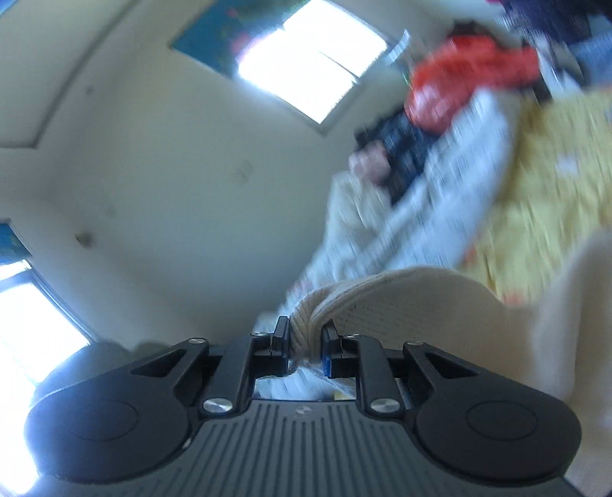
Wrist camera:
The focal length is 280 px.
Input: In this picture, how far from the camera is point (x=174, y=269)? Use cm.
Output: 206.1 cm.
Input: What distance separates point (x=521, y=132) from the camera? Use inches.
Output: 15.5 in.
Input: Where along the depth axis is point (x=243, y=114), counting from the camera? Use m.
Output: 1.819 m.
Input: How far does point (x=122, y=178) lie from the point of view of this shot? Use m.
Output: 1.861 m.
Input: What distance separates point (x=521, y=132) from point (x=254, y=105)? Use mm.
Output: 1816 mm.
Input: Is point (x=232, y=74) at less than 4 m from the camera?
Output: Yes.
